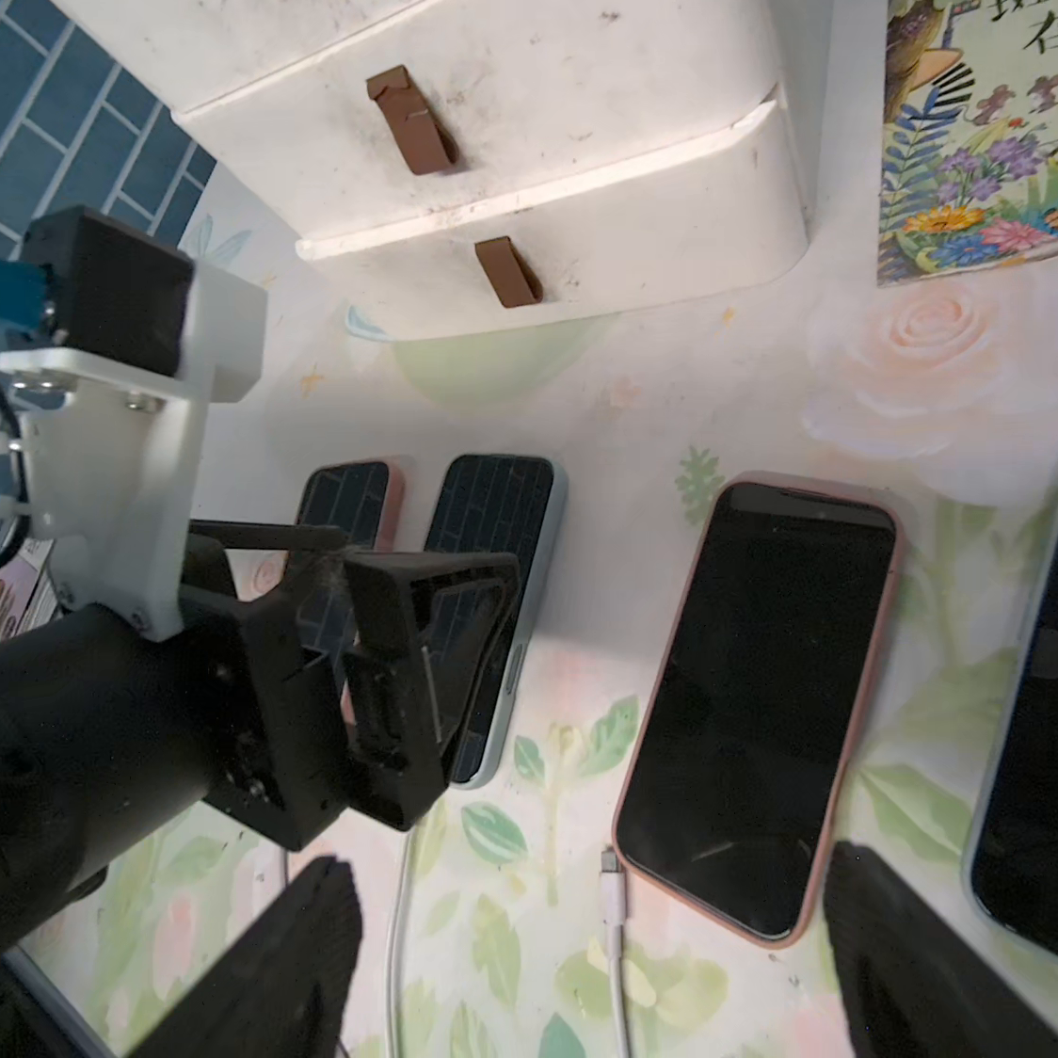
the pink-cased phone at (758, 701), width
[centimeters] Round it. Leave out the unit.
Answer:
7
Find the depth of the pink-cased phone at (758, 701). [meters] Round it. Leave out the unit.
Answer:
0.24
